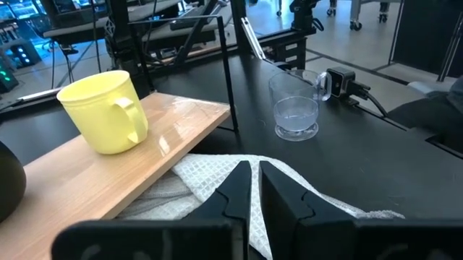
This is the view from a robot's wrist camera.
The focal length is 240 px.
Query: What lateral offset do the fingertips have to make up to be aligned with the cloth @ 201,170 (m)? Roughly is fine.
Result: 0.05 meters to the left
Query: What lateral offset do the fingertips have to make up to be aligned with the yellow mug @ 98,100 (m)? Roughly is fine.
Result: 0.16 meters to the left
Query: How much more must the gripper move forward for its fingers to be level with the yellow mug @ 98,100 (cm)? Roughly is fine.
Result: About 16 centimeters
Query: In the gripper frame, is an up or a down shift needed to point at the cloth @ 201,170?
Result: Down
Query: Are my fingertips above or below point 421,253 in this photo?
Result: Above
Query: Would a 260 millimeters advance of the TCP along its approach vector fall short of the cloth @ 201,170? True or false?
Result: False
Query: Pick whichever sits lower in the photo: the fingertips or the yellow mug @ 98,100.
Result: The fingertips
